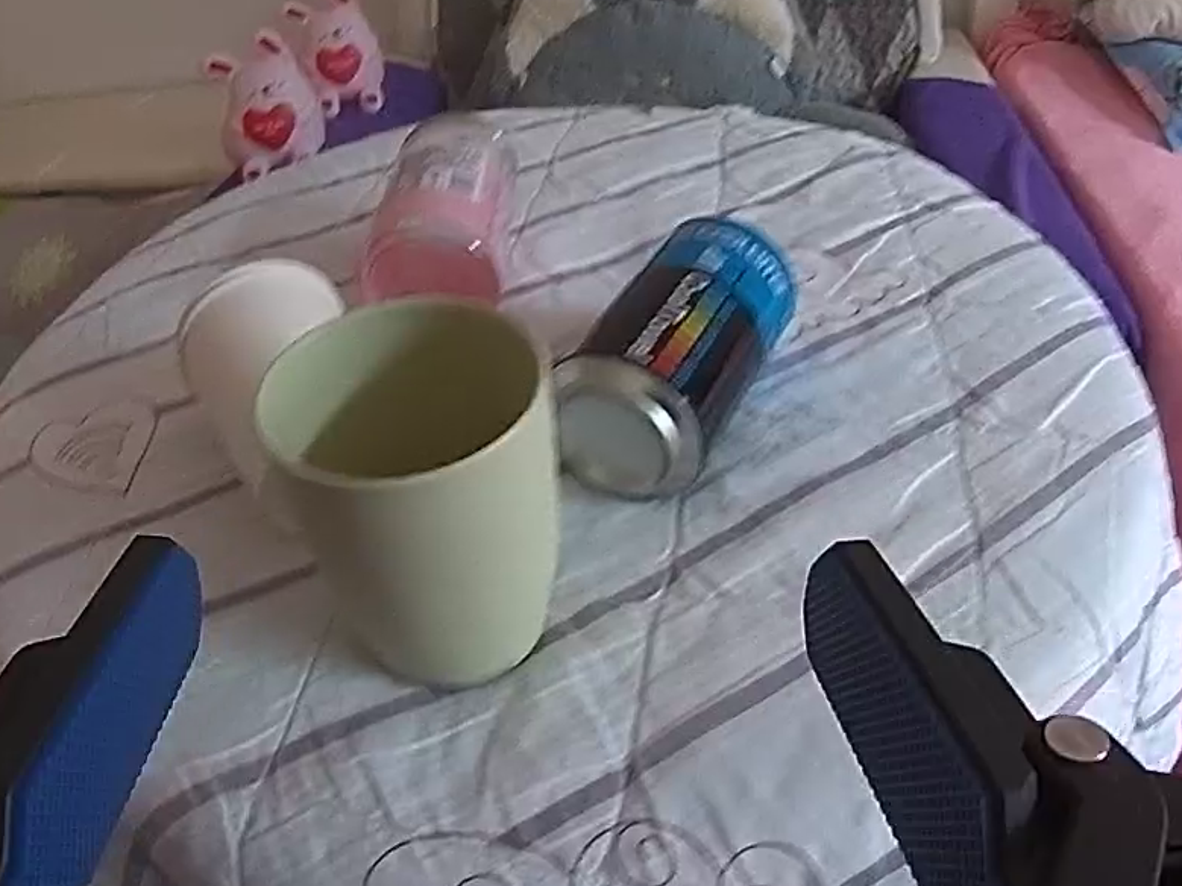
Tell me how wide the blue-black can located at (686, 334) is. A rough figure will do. 6 cm
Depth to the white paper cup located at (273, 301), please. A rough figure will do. 36 cm
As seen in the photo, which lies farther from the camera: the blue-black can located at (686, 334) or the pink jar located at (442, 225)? the pink jar
